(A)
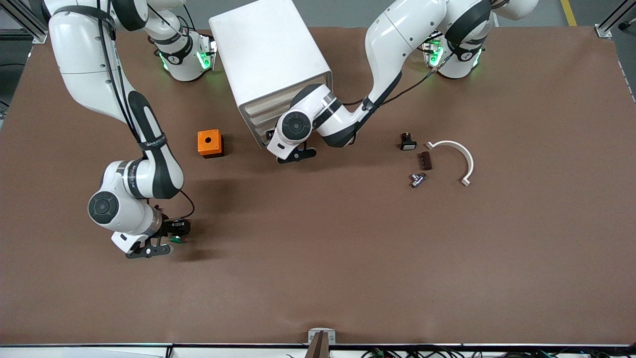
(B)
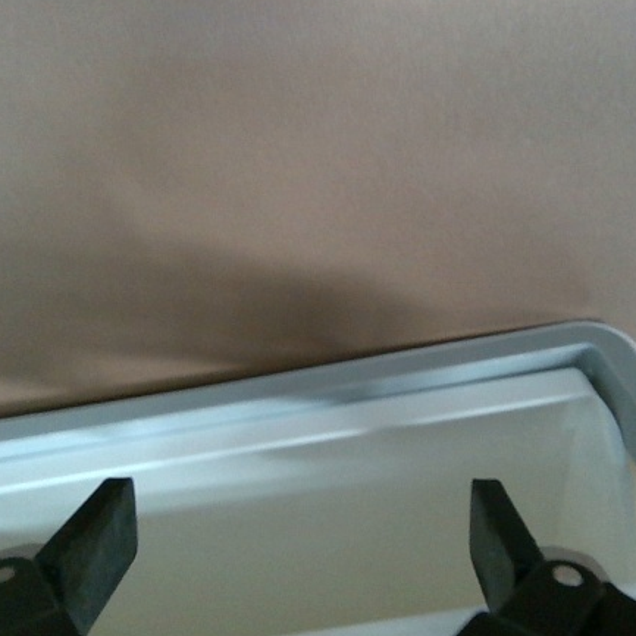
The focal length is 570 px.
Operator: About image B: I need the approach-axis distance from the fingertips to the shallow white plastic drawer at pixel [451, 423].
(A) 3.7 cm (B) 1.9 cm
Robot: B
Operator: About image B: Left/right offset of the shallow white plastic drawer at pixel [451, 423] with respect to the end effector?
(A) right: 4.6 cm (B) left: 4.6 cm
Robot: A
